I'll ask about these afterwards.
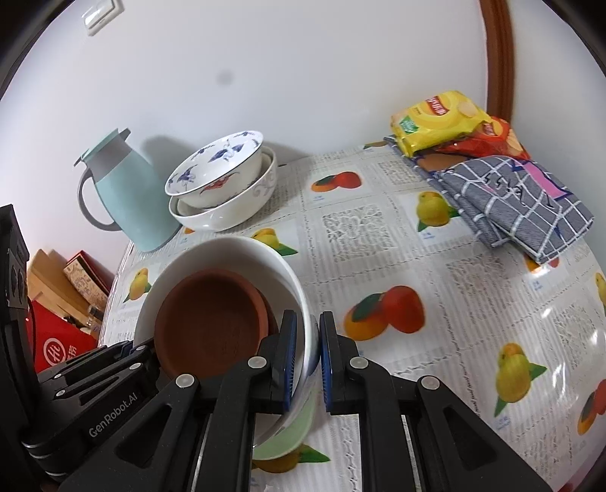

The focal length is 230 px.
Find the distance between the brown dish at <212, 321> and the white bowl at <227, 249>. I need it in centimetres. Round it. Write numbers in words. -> Four centimetres.
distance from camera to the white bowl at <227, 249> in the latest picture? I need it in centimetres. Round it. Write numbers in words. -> Thirteen centimetres.
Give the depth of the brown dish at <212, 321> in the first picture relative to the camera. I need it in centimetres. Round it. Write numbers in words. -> Twelve centimetres.
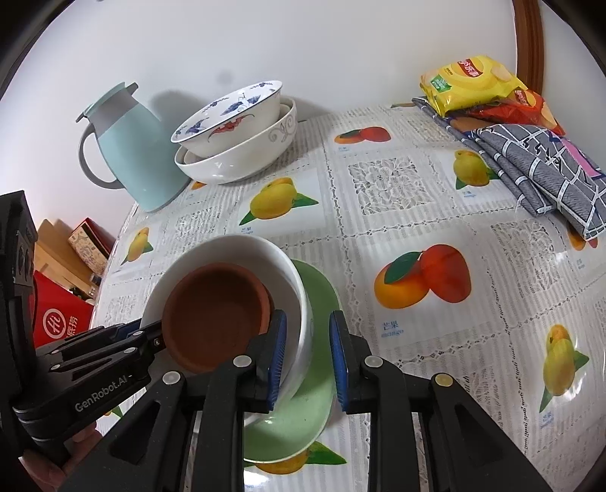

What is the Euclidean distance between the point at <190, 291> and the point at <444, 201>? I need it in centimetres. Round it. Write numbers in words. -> Twenty-four centimetres.
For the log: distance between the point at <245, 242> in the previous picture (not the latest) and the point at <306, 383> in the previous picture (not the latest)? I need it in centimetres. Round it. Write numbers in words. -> Eight centimetres.
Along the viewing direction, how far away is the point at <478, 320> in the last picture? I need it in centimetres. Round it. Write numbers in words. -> Fourteen centimetres.
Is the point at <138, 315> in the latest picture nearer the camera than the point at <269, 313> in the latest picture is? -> No.
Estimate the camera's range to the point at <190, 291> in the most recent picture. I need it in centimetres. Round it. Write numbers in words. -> Fourteen centimetres.
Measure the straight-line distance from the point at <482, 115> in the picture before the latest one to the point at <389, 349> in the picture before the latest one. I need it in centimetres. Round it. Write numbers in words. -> Thirty-nine centimetres.
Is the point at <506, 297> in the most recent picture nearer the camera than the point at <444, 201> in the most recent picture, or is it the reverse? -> The point at <506, 297> in the most recent picture.
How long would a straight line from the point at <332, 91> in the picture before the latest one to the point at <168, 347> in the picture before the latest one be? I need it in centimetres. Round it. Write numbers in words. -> Forty-seven centimetres.
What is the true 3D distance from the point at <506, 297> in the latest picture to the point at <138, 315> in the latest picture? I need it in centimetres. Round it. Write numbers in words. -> Thirty-nine centimetres.
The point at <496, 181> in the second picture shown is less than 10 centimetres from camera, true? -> No.
